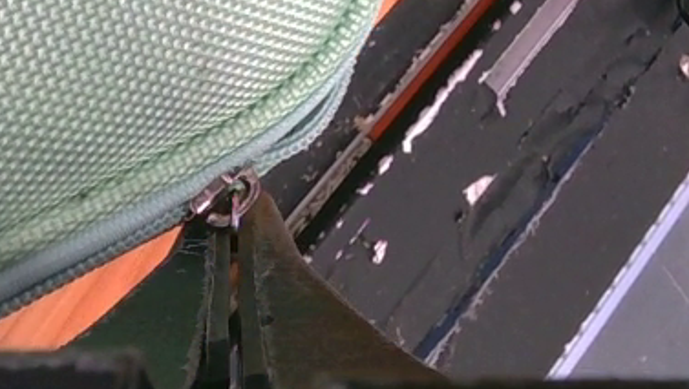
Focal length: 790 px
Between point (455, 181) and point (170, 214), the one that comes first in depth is point (170, 214).
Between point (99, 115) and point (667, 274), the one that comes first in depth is point (99, 115).
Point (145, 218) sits 116 mm from the camera.
